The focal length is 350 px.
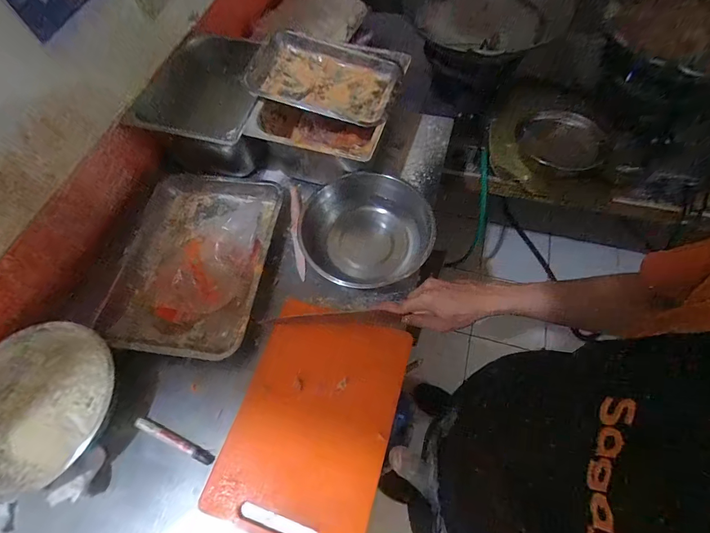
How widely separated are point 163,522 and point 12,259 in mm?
487

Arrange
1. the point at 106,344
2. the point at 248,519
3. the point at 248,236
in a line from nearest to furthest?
the point at 248,519, the point at 106,344, the point at 248,236

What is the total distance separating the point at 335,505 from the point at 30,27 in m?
0.86

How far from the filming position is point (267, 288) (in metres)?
0.66

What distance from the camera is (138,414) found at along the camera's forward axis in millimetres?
593

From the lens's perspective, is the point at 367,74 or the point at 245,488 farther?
the point at 367,74

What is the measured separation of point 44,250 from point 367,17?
0.96 metres

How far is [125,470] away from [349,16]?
3.627 feet

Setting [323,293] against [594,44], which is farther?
[594,44]

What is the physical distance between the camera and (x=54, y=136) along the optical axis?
1.978ft

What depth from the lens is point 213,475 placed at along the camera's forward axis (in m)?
0.53

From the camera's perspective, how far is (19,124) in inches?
21.89

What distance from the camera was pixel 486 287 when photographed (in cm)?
49.9

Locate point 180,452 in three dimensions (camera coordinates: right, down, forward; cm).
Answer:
(-27.6, 29.5, 55.1)

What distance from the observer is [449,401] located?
52.8 centimetres

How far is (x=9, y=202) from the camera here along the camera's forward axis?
1.833 feet

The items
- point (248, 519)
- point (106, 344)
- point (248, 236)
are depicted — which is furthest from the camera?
point (248, 236)

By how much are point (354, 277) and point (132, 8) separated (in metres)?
0.68

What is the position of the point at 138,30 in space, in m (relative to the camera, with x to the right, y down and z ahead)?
(-0.438, -0.478, 0.705)

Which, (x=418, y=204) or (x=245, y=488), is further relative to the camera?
(x=418, y=204)

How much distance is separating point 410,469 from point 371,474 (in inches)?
3.70

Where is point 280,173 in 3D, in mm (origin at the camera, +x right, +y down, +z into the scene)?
(-170, -211, 789)

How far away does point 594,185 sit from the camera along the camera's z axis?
0.94m
